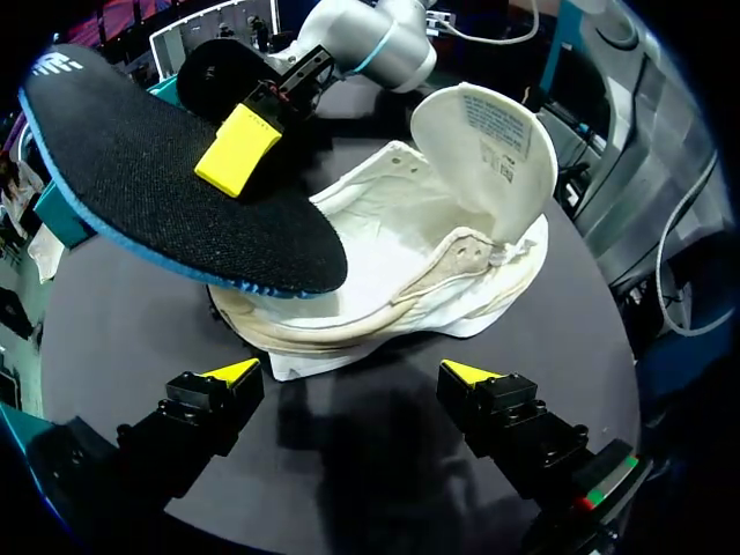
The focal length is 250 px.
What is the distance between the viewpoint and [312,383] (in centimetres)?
16.8

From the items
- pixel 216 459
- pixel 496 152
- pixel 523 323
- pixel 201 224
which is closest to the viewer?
pixel 201 224

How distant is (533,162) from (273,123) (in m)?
0.116

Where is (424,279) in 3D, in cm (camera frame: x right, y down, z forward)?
(2.8, 0.1, 10.5)

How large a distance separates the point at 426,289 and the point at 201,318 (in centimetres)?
19.3

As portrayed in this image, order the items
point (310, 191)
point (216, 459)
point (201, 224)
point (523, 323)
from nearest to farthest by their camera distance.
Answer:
point (201, 224) → point (216, 459) → point (523, 323) → point (310, 191)

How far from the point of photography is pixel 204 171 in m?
0.069

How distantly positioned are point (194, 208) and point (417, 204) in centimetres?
13.8

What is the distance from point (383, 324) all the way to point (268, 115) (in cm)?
11.8

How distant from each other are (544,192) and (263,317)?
12.8cm

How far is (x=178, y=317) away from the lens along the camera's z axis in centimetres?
18.3

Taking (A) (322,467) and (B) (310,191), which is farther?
(B) (310,191)

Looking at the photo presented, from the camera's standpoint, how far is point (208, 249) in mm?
62

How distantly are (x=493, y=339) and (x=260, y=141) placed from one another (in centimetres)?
21.7

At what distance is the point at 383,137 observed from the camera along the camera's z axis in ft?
1.080

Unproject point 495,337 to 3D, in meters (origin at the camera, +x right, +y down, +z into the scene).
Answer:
(0.117, 0.053, 0.187)

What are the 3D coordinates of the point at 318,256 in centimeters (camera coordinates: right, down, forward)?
(-1.9, -0.9, 10.6)

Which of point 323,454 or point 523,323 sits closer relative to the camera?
point 323,454

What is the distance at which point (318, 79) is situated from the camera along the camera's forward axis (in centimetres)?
12.1

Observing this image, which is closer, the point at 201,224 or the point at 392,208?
the point at 201,224

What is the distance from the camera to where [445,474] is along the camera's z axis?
0.435 feet

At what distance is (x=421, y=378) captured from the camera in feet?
0.562

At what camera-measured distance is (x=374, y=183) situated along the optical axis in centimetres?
14.1
